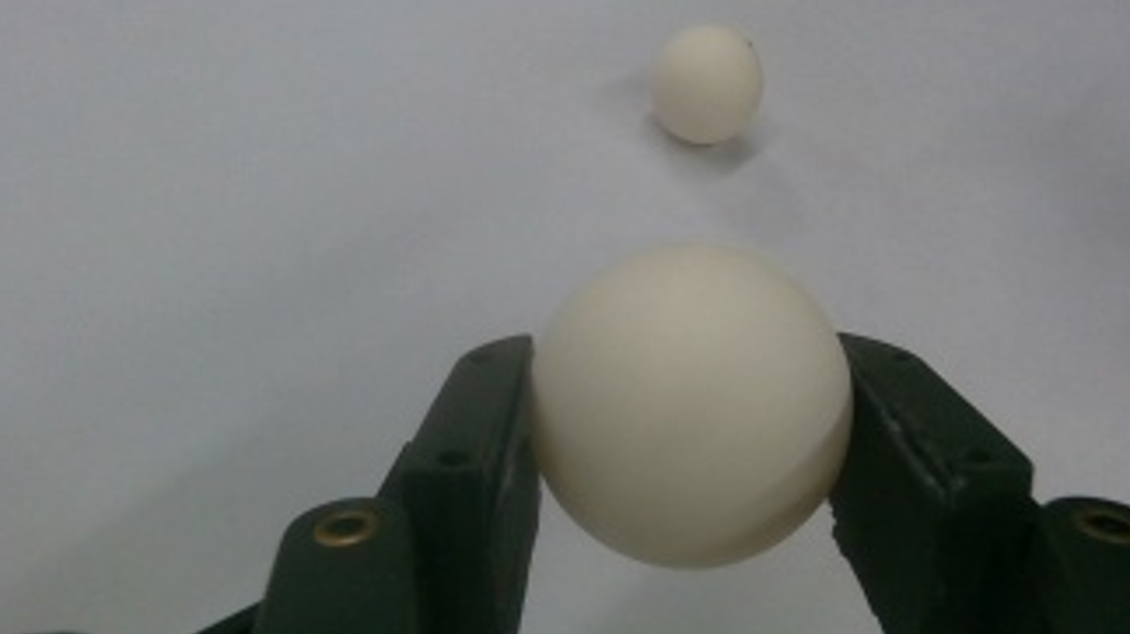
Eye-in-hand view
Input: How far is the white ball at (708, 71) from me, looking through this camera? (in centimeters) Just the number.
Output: 24.7
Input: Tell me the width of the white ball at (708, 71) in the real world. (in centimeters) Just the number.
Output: 3.6
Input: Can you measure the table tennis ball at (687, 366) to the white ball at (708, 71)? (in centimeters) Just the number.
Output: 20.3
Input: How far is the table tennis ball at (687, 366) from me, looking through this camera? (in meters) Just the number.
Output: 0.069
